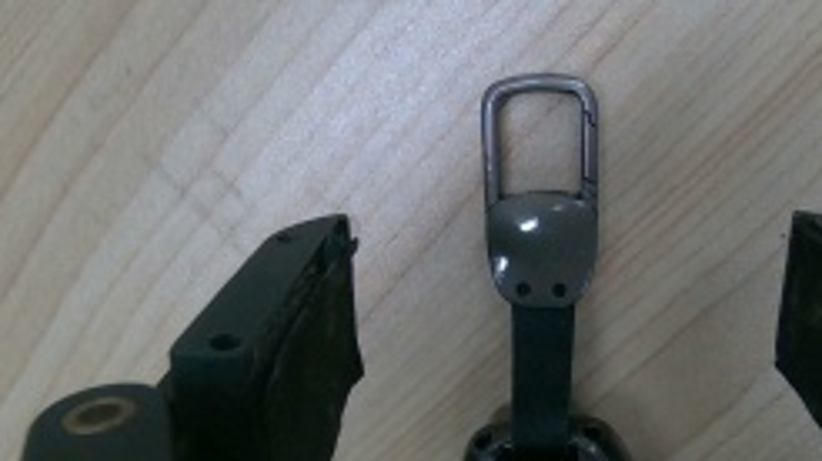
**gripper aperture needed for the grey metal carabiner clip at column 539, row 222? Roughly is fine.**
2 cm

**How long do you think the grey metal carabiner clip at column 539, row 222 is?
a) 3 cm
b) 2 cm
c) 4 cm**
c

